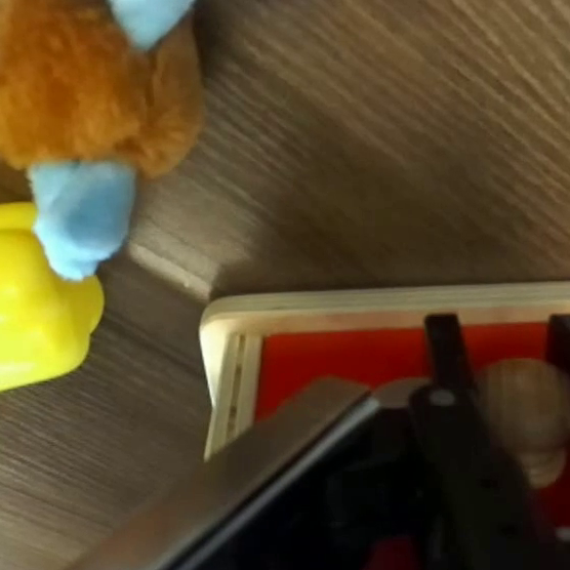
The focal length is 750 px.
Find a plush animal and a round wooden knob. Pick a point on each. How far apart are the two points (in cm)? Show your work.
Plush animal: pixel (75, 50), depth ≈ 13.0 cm
Round wooden knob: pixel (530, 402), depth ≈ 14.8 cm
Gap in the image plane ≈ 10.4 cm
Depth gap = 14.8 − 13.0 = 1.8 cm
Straight-line distance = √(gap in the image plane² + depth gap²) = √(10.4² + 1.8²) = 10.6 cm
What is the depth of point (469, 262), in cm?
19.9
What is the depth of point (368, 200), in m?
0.188
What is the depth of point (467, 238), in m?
0.195
